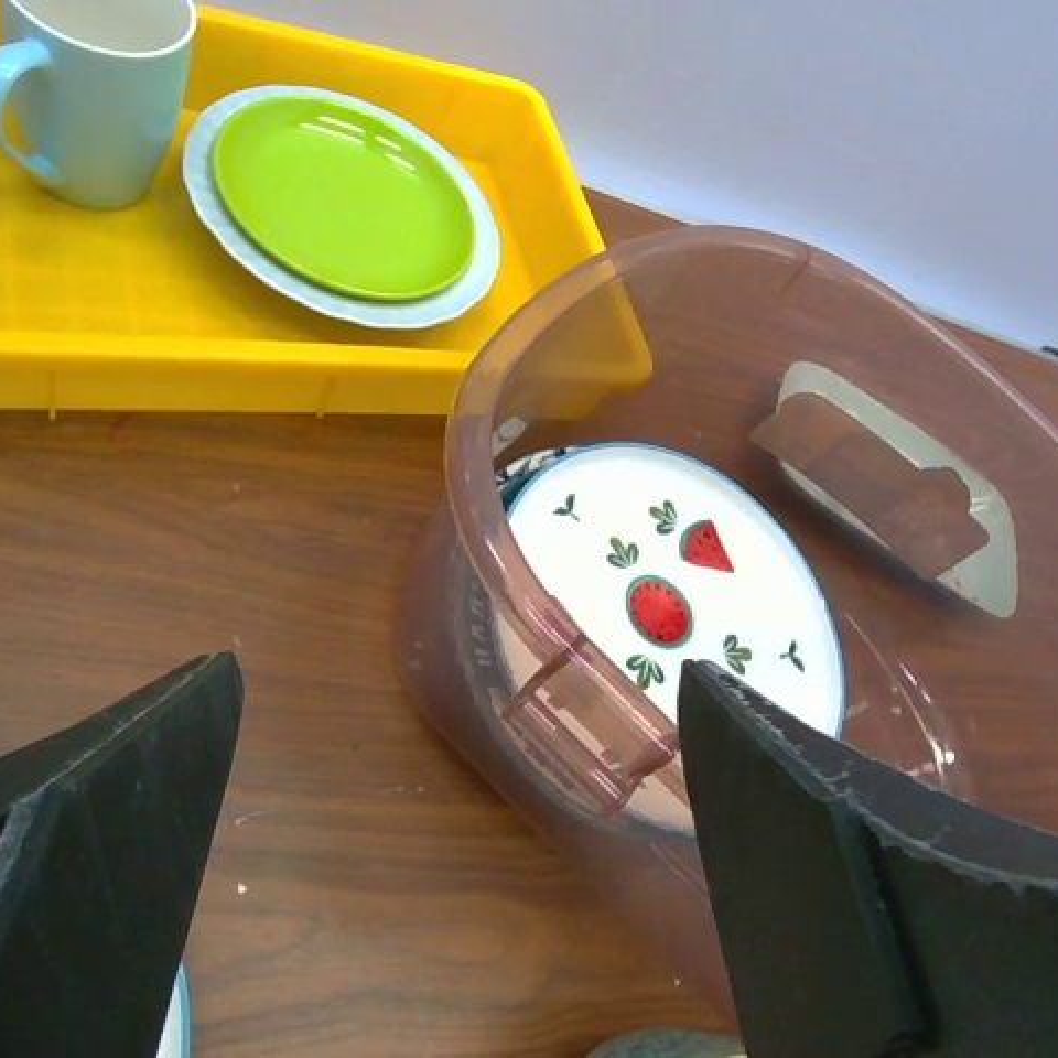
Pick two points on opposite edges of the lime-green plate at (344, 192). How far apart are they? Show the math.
Real size: about 14.8 cm
Edges: (221, 133), (470, 257)
Apparent size = sqrt((470 - 221)^2 + (257 - 133)^2) = 278 px
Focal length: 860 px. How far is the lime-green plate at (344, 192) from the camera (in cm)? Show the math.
Depth = focal length * real size / apparent size = 860 * 14.8 / 278 = 45.8 cm
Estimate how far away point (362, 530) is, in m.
0.432
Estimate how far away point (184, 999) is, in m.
0.293
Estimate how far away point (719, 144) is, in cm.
66.6
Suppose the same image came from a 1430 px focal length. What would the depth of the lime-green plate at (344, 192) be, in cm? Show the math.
Depth = focal length * real size / apparent size = 1430 * 14.8 / 278 = 76.1 cm
